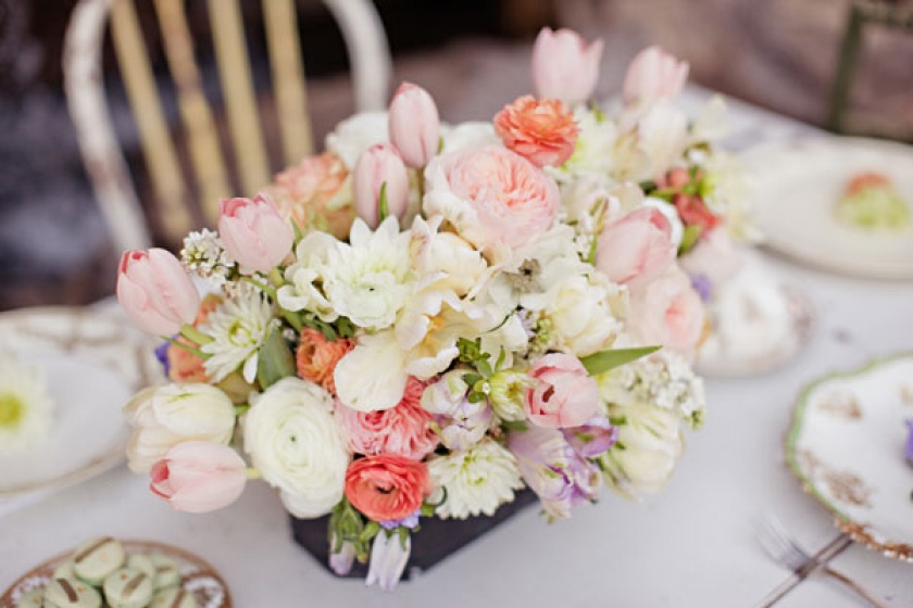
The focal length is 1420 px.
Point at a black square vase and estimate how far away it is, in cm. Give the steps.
Location: (422, 541)
Edges: (298, 543), (535, 499)
Size in the image = √((535 - 298)² + (543 - 499)²) = 241 px
Actual size ≈ 13.6 cm
Depth = focal length · actual size / size in the image = 1420 · 13.6 / 241 = 80.1 cm
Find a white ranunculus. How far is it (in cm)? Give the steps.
Location: (298, 445)
Edges: (276, 382), (322, 515)
Size in the image = √((322 - 276)² + (515 - 382)²) = 141 px
Actual size ≈ 7.0 cm
Depth = focal length · actual size / size in the image = 1420 · 7.0 / 141 = 70.5 cm
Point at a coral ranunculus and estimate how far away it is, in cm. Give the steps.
Location: (391, 427)
Edges: (344, 430), (429, 423)
Size in the image = √((429 - 344)² + (430 - 423)²) = 85 px
Actual size ≈ 4.3 cm
Depth = focal length · actual size / size in the image = 1420 · 4.3 / 85 = 71.8 cm
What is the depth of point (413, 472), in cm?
70.5
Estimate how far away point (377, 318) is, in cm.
68.2
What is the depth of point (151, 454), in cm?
70.2
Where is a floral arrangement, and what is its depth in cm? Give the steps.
Location: (439, 316)
Edges: (130, 455), (722, 190)
Size in the image = √((722 - 130)² + (455 - 190)²) = 649 px
Actual size ≈ 32.9 cm
Depth = focal length · actual size / size in the image = 1420 · 32.9 / 649 = 72.0 cm
